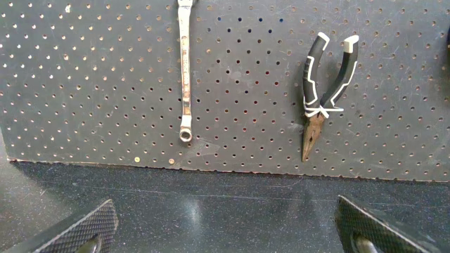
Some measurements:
**Question:** In the direction the gripper is pointing, how far off is the wrench seen at (184, 70)? (Unit: inches) Roughly is fine.
**Answer:** 9 inches

**Question:** Is the wrench seen at (184, 70) on the left or right of the gripper as seen in the photo?
**Answer:** Left

